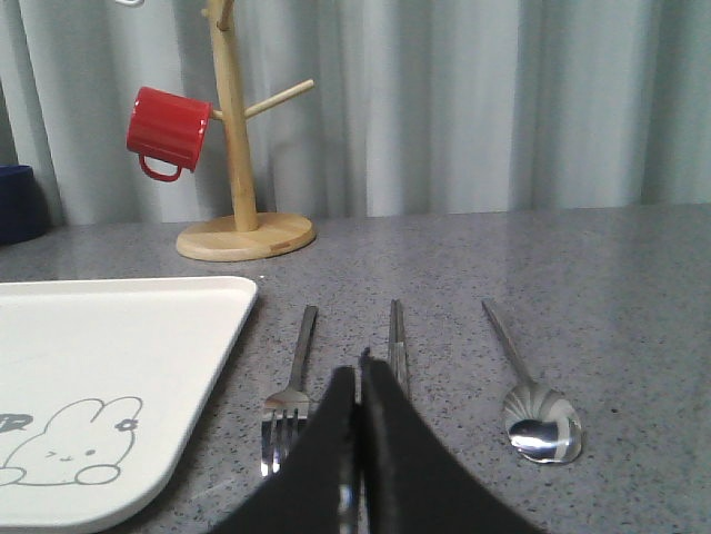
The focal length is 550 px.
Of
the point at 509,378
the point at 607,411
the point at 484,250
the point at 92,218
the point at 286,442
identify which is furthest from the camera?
the point at 92,218

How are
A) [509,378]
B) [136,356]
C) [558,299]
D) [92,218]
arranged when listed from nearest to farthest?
1. [509,378]
2. [136,356]
3. [558,299]
4. [92,218]

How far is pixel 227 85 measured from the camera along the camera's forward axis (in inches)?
21.47

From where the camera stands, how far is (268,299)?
1.480 feet

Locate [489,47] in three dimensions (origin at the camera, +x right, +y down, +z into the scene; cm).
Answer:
(15.4, -23.2, 61.7)

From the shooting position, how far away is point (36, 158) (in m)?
0.683

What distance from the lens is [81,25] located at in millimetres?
636

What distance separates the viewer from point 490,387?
317 millimetres

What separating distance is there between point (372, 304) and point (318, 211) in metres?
0.283

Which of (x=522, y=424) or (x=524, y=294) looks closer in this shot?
(x=522, y=424)

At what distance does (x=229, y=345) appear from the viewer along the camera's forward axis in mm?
352

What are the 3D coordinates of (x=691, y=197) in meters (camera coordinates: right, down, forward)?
(0.412, -0.069, 0.669)

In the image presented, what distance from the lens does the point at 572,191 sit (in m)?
0.674

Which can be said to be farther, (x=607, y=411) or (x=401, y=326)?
(x=401, y=326)

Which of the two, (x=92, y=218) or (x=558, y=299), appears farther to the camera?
(x=92, y=218)

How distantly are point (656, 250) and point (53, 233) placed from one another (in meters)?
0.663

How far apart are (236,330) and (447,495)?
0.315 m

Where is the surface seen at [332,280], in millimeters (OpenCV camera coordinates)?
(-17, 24, 482)

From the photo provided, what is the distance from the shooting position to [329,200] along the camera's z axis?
2.277 feet

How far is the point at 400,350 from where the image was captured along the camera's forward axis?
1.176ft

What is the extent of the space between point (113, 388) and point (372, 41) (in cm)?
45.5

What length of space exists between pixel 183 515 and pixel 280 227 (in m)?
0.391

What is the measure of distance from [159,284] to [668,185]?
23.38 inches
